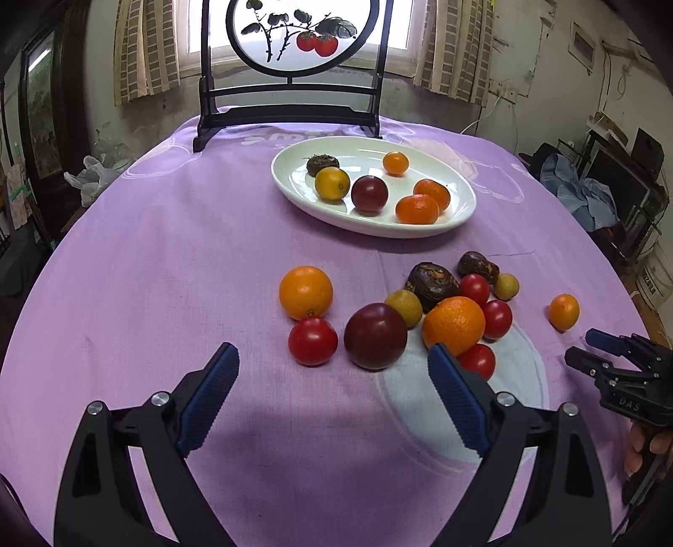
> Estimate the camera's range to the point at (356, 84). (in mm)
Its depth is about 864 mm.
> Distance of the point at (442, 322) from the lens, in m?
0.151 m from the camera.
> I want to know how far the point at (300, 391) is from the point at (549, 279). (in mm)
About 311 mm.
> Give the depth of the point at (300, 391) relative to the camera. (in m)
Somewhere near 0.148 m.
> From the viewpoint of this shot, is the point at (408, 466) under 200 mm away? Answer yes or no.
Yes
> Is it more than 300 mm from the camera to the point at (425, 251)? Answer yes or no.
No
